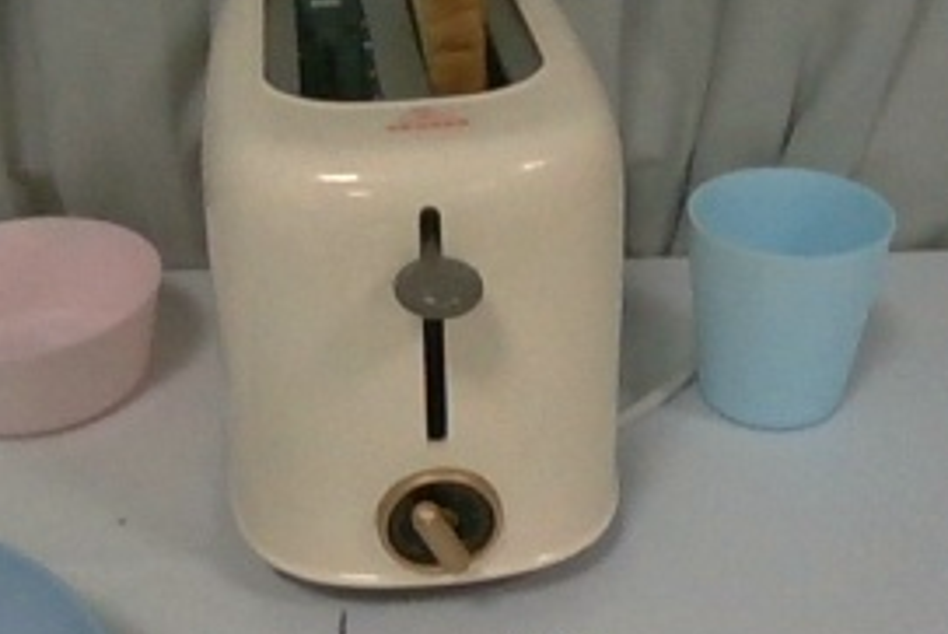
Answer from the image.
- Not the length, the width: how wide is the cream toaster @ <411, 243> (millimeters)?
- My estimate is 125 mm.
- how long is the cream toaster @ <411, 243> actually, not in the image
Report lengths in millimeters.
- I'd say 194 mm.
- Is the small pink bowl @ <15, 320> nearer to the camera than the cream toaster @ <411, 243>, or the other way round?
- The cream toaster, by the look of it.
